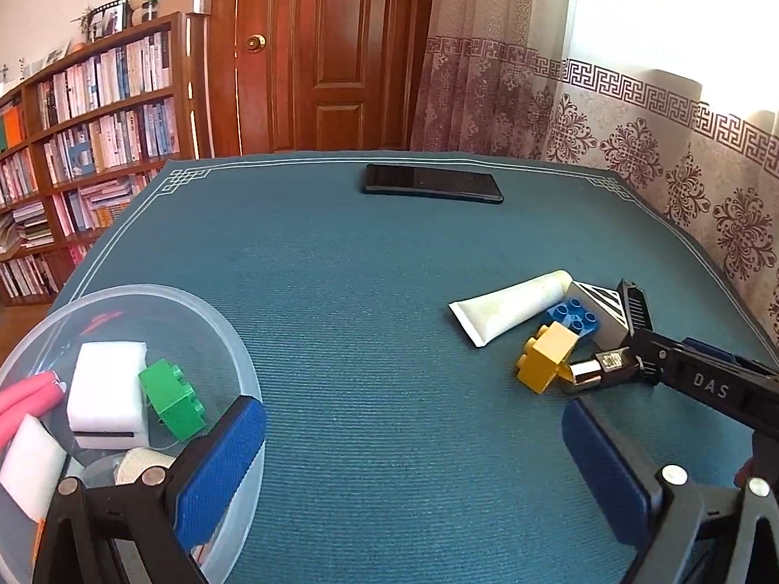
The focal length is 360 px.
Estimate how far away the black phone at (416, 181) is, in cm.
43.6
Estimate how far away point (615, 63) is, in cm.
44.9
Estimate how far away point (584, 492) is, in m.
0.159
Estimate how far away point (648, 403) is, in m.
0.203
